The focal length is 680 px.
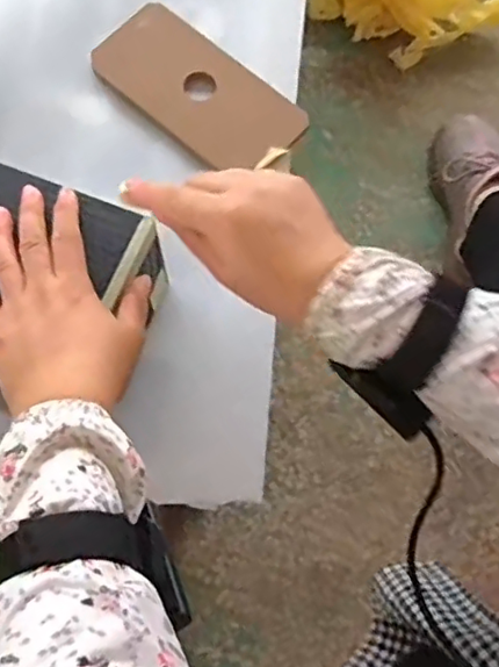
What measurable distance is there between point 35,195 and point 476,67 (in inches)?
28.57

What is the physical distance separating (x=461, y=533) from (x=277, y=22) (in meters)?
0.56

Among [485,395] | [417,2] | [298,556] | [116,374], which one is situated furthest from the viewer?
[417,2]

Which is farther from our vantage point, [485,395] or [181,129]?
[181,129]

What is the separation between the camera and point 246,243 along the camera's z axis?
372 mm

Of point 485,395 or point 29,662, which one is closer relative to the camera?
point 29,662

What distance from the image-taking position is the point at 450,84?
92.6 cm

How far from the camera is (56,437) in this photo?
33.0cm

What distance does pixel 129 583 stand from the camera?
0.30 m

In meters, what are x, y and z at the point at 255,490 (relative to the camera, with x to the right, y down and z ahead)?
(0.004, 0.114, 0.495)

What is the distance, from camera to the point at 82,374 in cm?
37.2

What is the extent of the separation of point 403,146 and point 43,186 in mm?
576

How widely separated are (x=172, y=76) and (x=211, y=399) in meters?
0.29

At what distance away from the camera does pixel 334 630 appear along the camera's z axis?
71.4cm

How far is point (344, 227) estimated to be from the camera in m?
0.89

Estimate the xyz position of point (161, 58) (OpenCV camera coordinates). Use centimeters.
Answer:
(-7.9, -24.7, 60.0)

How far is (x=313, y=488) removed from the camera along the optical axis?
2.484 ft

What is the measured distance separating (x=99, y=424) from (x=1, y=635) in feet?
0.34

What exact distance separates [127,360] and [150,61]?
0.33 m

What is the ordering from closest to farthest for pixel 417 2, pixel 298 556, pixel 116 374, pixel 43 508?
pixel 43 508, pixel 116 374, pixel 298 556, pixel 417 2

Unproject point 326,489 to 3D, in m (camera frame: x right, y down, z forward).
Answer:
(0.084, 0.172, 0.757)

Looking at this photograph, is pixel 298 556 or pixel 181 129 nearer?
pixel 181 129

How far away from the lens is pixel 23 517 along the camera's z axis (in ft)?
1.02
